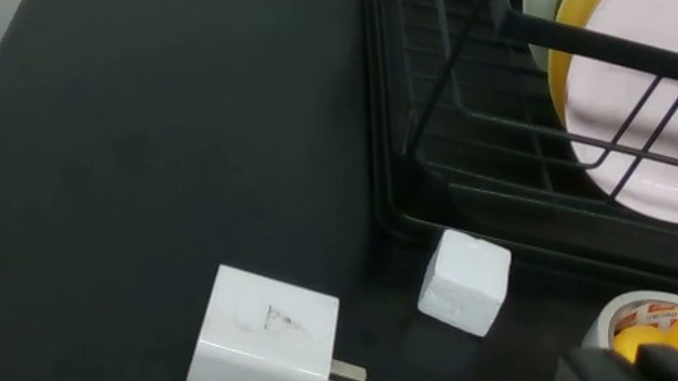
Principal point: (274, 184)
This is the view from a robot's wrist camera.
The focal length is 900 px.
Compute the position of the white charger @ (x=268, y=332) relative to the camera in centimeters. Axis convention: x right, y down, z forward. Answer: (-0.2, 5.8, 35.3)
